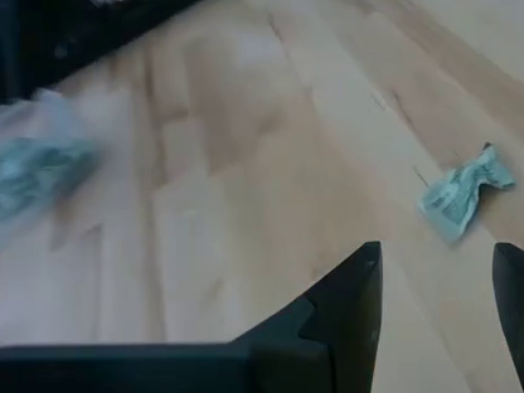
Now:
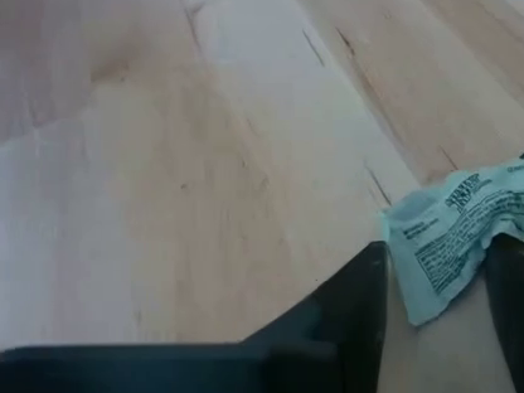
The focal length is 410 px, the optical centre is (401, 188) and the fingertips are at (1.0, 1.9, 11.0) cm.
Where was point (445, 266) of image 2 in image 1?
[457, 211]
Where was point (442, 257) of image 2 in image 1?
[455, 208]
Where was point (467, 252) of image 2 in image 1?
[468, 200]
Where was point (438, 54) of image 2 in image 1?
[448, 98]
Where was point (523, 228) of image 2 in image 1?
[490, 183]
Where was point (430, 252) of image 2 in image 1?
[449, 209]
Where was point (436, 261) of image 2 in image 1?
[452, 212]
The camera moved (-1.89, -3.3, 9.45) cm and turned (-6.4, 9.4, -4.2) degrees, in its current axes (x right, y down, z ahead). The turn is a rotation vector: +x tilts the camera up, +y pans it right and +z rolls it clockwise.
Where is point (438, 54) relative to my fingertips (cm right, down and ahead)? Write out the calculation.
Match in image 1: (448, 98)
Lens distortion: small
Without the rotation = (448, 98) rotated by (6.4, -9.4, 4.2) degrees = (389, 51)
Parallax in x = 389 - 438 = -49 px
Pixels from centre = 389 - 401 = -12 px
Depth = (focal length * move right - pixels from centre * move ahead) / parallax = (410 * (-1.89) - (-12) * 9.45) / (-49) = (-774.9 - (-113.4)) / (-49) = -661.5 / (-49) = 13.5 cm
Right of the camera = (x - centre x) * depth / focal length = (438 - 401) * 13.5 / 410 = 1.2 cm
Down from the camera = (y - centre y) * depth / focal length = (54 - 188) * 13.5 / 410 = -4.4 cm
From the fingertips = (right, down, depth) - fingertips = (1.2, -4.4, 13.5) - (1.0, 1.9, 11.0) = (0.2, -6.3, 2.5) cm
Between the fingers? no
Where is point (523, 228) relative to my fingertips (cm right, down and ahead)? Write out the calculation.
Match in image 1: (490, 183)
Lens distortion: small
Without the rotation = (490, 183) rotated by (6.4, -9.4, 4.2) degrees = (424, 142)
Parallax in x = 424 - 523 = -99 px
Pixels from centre = 424 - 401 = 23 px
Depth = (focal length * move right - pixels from centre * move ahead) / parallax = (410 * (-1.89) - 23 * 9.45) / (-99) = (-774.9 - 217.35) / (-99) = -992.25 / (-99) = 10.0 cm
Right of the camera = (x - centre x) * depth / focal length = (523 - 401) * 10.0 / 410 = 3.0 cm
Down from the camera = (y - centre y) * depth / focal length = (228 - 188) * 10.0 / 410 = 1.0 cm
From the fingertips = (right, down, depth) - fingertips = (3.0, 1.0, 10.0) - (1.0, 1.9, 11.0) = (2.0, -0.9, -1.0) cm
Between the fingers? maybe
